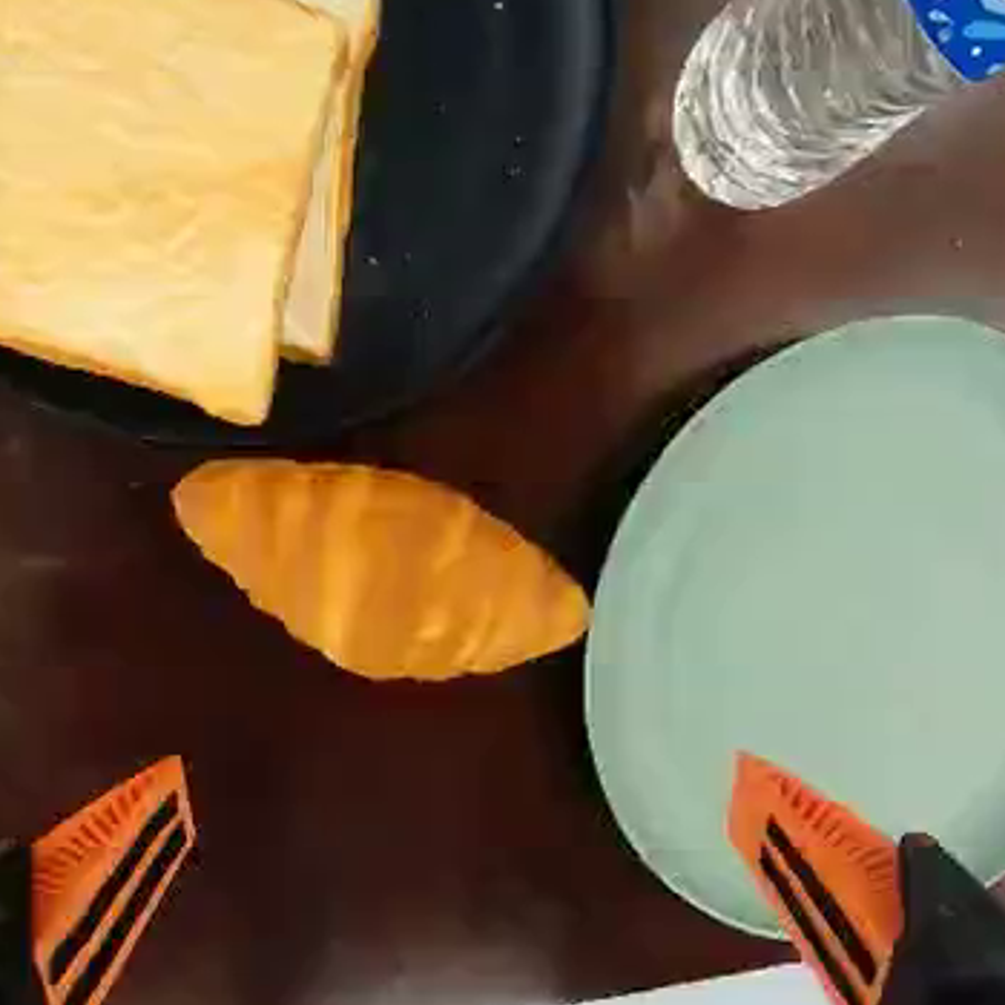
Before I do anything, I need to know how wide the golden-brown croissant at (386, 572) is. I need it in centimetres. About 6.4 centimetres.
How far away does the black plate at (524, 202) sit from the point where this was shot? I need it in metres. About 0.224 metres.
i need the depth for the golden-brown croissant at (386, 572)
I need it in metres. About 0.207 metres.
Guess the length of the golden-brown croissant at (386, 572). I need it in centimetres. About 11.7 centimetres.
